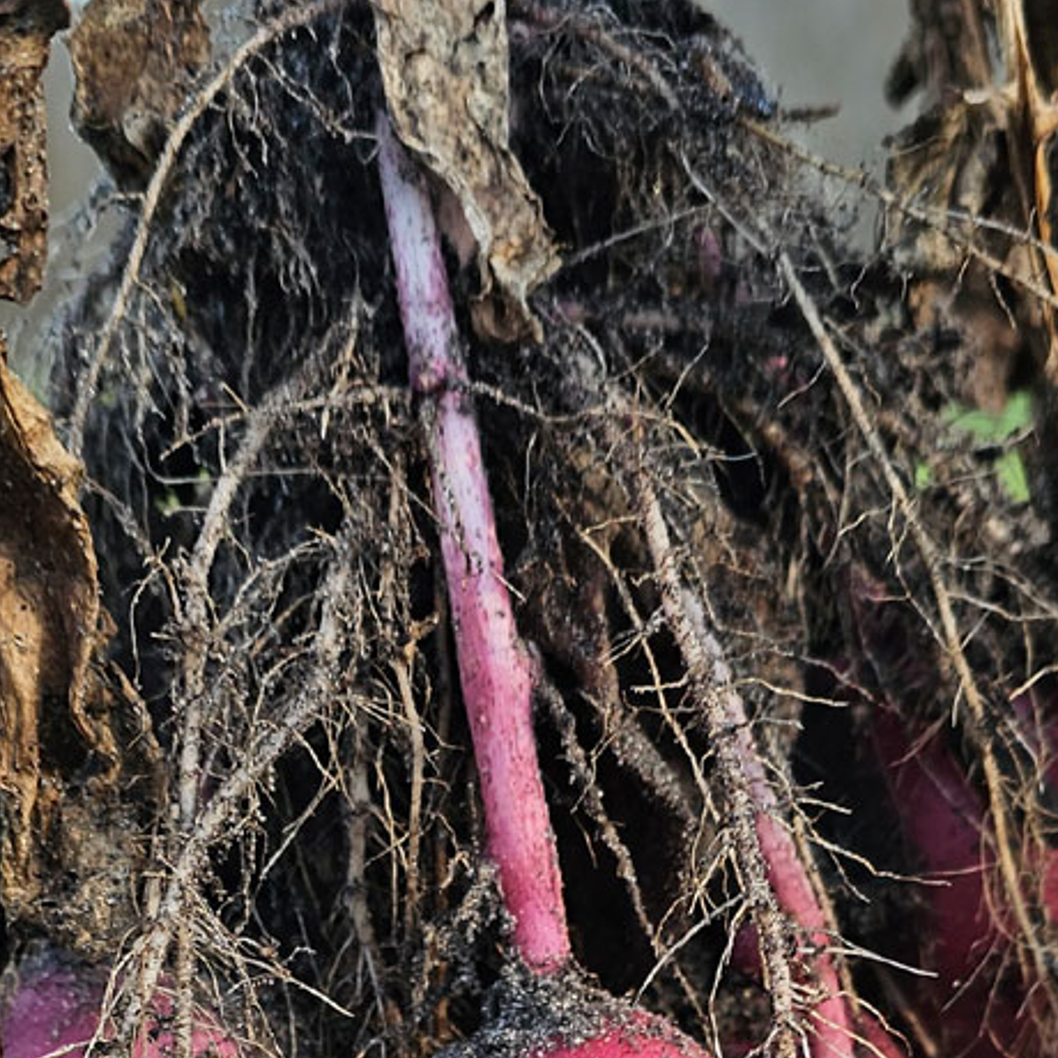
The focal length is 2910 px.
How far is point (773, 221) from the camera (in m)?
0.34
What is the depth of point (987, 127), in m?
0.34
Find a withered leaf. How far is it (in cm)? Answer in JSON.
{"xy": [456, 90], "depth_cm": 31.6}
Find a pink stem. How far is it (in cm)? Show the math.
Location: (477, 571)
Edge pixels: (387, 116), (543, 969)
Apparent size = √((543 − 387)² + (969 − 116)²) = 867 px
Actual size ≈ 9.4 cm
Depth = focal length × actual size / apparent size = 2910 × 9.4 / 867 = 31.6 cm
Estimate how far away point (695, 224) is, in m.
0.33
